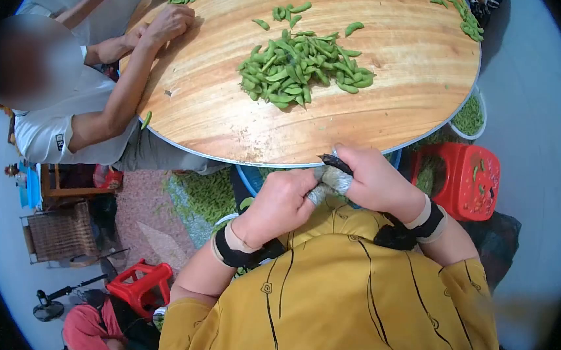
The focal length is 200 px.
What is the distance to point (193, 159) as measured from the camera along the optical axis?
0.61 meters

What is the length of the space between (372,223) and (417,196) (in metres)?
0.12

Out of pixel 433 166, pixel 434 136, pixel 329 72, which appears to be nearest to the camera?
pixel 329 72

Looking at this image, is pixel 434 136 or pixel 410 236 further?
pixel 434 136

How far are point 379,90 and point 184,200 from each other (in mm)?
1289

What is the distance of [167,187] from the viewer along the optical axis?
1258 millimetres

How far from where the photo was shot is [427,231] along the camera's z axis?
210 mm

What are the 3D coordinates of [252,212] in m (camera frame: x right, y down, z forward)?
(-0.036, 0.047, 0.251)

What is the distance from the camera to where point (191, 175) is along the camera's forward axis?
1209mm

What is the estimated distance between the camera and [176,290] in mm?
266

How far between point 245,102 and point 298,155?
0.13 m

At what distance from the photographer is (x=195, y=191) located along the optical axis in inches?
46.92

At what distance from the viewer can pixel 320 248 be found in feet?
0.84

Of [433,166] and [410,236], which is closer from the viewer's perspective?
[410,236]

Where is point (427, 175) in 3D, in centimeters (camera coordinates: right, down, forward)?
(87.4, 1.1, 97.3)

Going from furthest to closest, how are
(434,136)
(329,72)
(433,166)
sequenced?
(433,166)
(434,136)
(329,72)

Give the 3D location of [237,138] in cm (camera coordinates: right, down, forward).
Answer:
(-7.5, -6.3, 33.9)

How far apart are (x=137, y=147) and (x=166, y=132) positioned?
34.7 centimetres

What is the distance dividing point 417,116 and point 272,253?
0.34 metres

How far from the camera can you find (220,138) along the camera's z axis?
1.128 ft

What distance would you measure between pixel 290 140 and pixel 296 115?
0.136 ft

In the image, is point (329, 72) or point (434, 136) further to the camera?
point (434, 136)

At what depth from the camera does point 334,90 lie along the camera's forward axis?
31.1 cm
